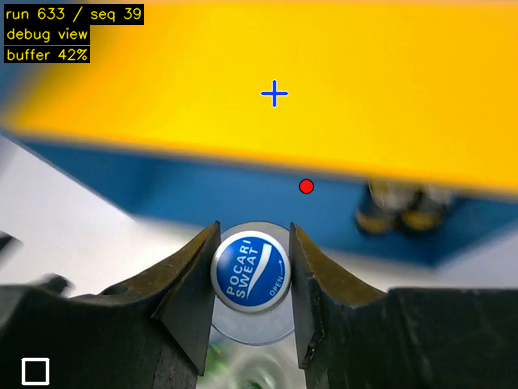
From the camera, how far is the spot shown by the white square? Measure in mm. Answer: Close to 37 mm.
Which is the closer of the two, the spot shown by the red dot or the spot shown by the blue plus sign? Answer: The spot shown by the blue plus sign sits closer.
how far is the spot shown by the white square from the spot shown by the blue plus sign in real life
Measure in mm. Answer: I'd say 287 mm.
